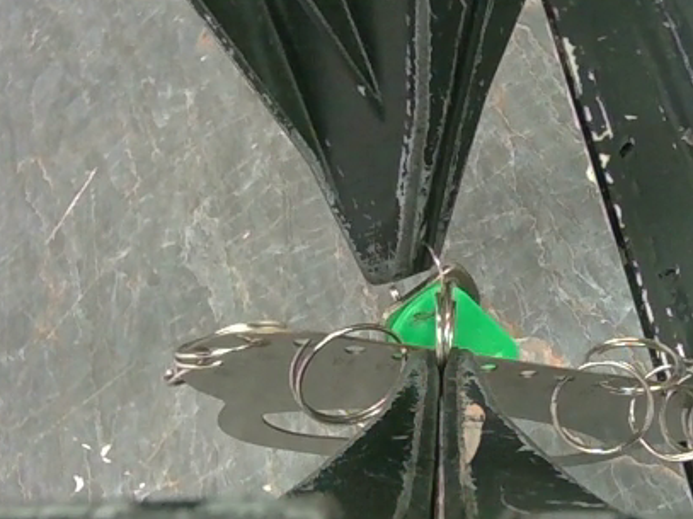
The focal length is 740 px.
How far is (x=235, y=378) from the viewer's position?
150 millimetres

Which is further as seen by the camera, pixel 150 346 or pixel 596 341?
pixel 150 346

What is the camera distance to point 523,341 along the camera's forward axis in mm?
359

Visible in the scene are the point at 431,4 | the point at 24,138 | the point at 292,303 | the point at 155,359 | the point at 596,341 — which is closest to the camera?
the point at 431,4

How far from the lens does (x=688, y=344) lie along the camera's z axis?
1.039 feet

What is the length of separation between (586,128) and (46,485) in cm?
39.6

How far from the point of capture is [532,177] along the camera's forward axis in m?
0.401

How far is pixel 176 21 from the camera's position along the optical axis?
65.7 cm

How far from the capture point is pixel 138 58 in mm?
660

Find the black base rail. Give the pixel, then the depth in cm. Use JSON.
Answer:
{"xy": [692, 206], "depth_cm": 34.4}

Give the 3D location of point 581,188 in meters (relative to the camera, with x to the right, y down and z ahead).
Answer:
(0.126, -0.038, 0.381)

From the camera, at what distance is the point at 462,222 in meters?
0.411

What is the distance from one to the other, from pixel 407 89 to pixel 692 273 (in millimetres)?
256

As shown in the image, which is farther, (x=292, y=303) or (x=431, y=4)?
(x=292, y=303)

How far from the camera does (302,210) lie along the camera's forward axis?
0.481 m

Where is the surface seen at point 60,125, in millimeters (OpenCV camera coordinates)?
(-241, -115, 672)

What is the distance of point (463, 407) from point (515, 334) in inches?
10.27

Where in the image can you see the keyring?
(520, 380)

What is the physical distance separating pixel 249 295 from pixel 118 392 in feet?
0.351
